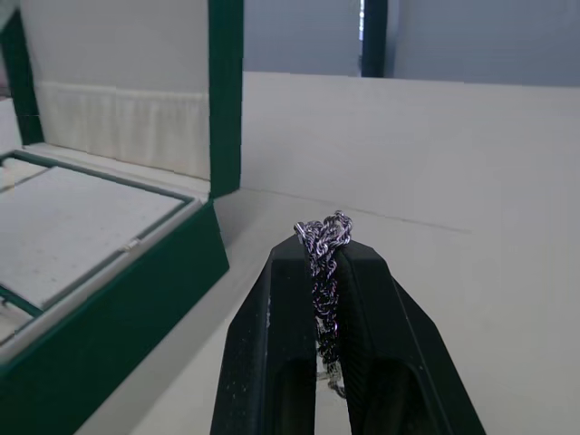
From where the picture was taken, the point at (158, 177) is about 24.5 centimeters away.
The camera is separated from the point at (185, 111) by 24.4 centimeters.
From the lens, the point at (308, 325) is about 6.2 centimeters away.
Along the camera's viewing axis, the point at (329, 260) is 8.3 centimeters out.
The 3D distance between the point at (134, 382) and the point at (158, 177) comes to 13.1 centimeters.
Of the point at (217, 280) and the point at (153, 404), the one in front from the camera's view is the point at (153, 404).
The distance between the lens and the point at (134, 382) is 18.9 centimeters.
